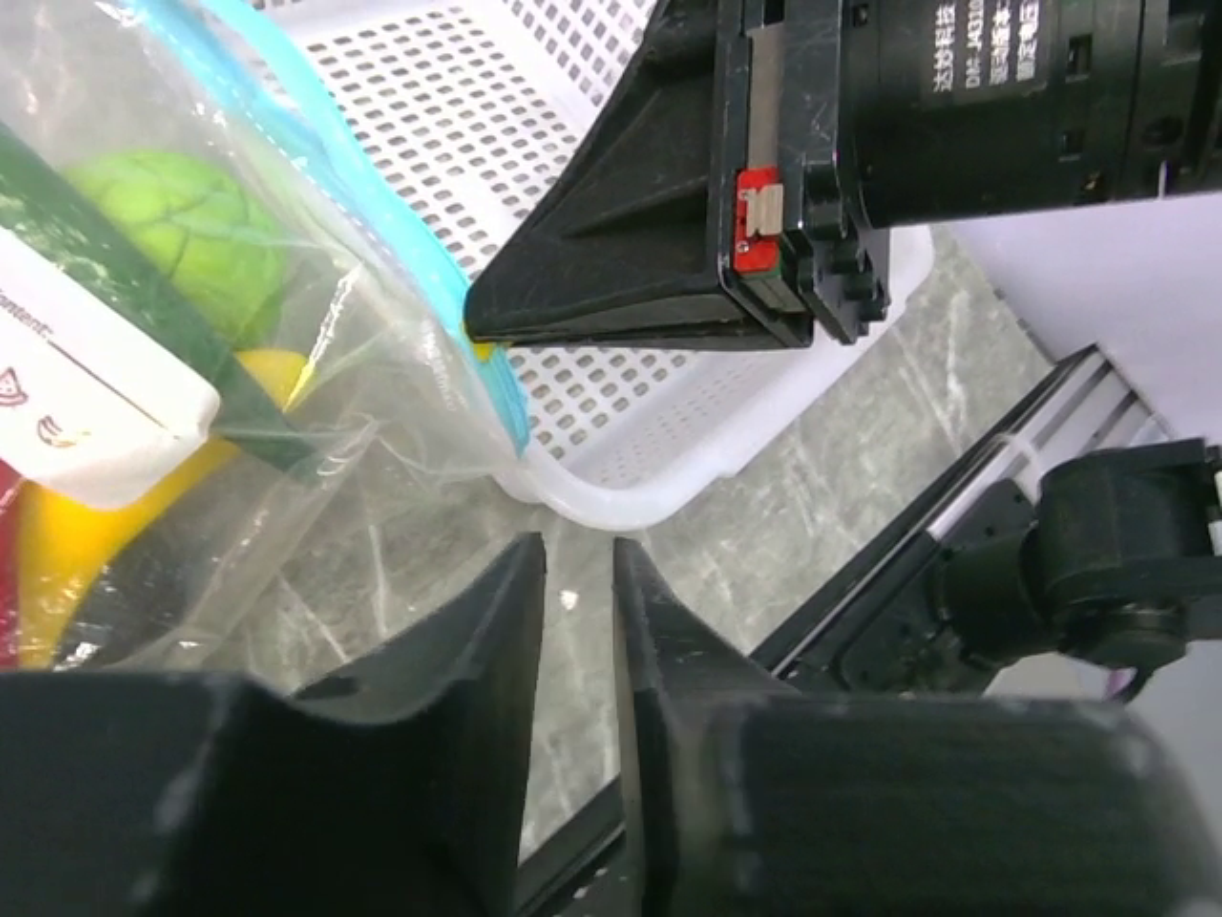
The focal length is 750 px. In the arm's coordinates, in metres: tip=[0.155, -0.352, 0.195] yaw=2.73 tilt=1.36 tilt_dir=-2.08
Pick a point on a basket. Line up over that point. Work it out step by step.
Basket: pixel (501, 153)
Where the gripper would land: (408, 687)
Error right in the image ≈ 0.011 m
Error up in the image ≈ 0.283 m
Image right, in the arm's axes = (cos(yaw), sin(yaw)) = (cos(2.73), sin(2.73)) = (-0.916, 0.400)
Image up, in the arm's axes = (-sin(yaw), cos(yaw)) = (-0.400, -0.916)
Move = error right × image right + error up × image up = 0.011 × (-0.916, 0.400) + 0.283 × (-0.400, -0.916) = (-0.123, -0.255) m
Target = tip + move = (0.155, -0.352) + (-0.123, -0.255) = (0.032, -0.607) m
Distance to move = √((-0.123)² + (-0.255)²) = 0.283 m
Lined up before the move (within 0.02 m)? 0.283 ≥ 0.02, so no
